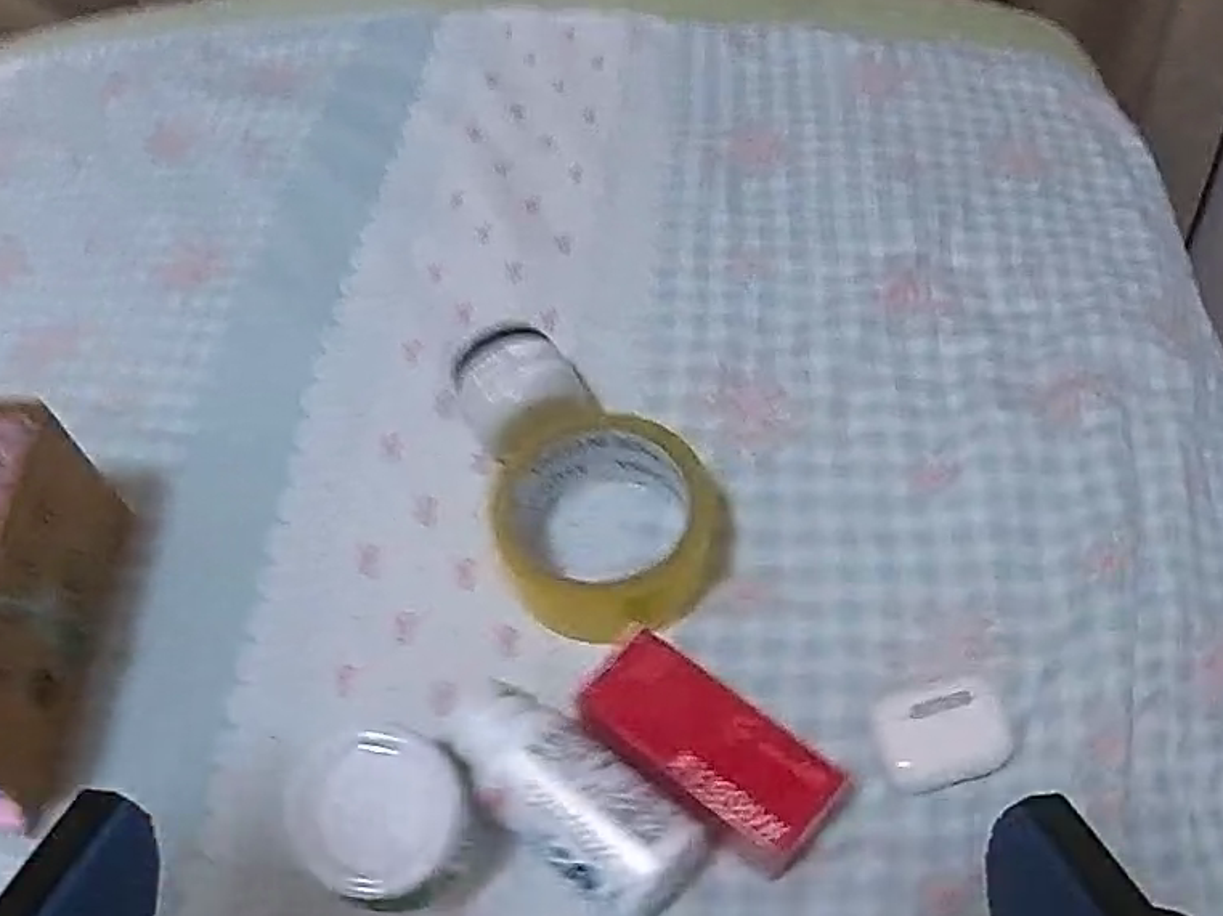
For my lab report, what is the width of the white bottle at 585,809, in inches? 1.8 in
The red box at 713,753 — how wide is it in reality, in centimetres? 4.5 cm
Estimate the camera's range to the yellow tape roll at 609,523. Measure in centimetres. 44.3 cm
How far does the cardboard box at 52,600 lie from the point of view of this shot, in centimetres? 40.3 cm
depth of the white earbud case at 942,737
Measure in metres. 0.357 m
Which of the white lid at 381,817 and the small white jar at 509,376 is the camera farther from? the small white jar
